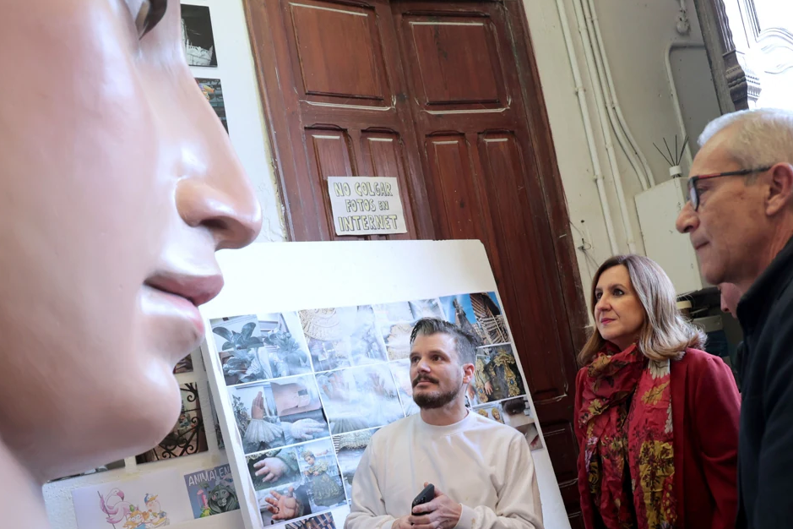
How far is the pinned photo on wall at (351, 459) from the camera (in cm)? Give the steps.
Endpoints: (375, 428), (346, 499)
Physical size: about 23.4 cm
Size in pixels = sqrt((375 - 346)^2 + (499 - 428)^2) = 77 px
Focal length: about 740 px
Distance from the camera = focal length * physical size / size in pixels = 740 * 23.4 / 77 = 224.9 cm
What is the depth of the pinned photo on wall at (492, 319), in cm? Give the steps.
Endpoints: (485, 293), (493, 344)
Physical size: about 19.2 cm
Size in pixels = sqrt((493 - 485)^2 + (344 - 293)^2) = 52 px
Distance from the camera = focal length * physical size / size in pixels = 740 * 19.2 / 52 = 273.2 cm
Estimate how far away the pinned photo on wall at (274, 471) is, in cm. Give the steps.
Endpoints: (250, 473), (298, 463)
Physical size: about 14.2 cm
Size in pixels = sqrt((298 - 250)^2 + (473 - 463)^2) = 49 px
Distance from the camera = focal length * physical size / size in pixels = 740 * 14.2 / 49 = 214.4 cm
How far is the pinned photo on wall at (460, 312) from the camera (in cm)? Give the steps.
Endpoints: (451, 296), (472, 333)
Physical size: about 15.5 cm
Size in pixels = sqrt((472 - 451)^2 + (333 - 296)^2) = 43 px
Distance from the camera = focal length * physical size / size in pixels = 740 * 15.5 / 43 = 266.7 cm
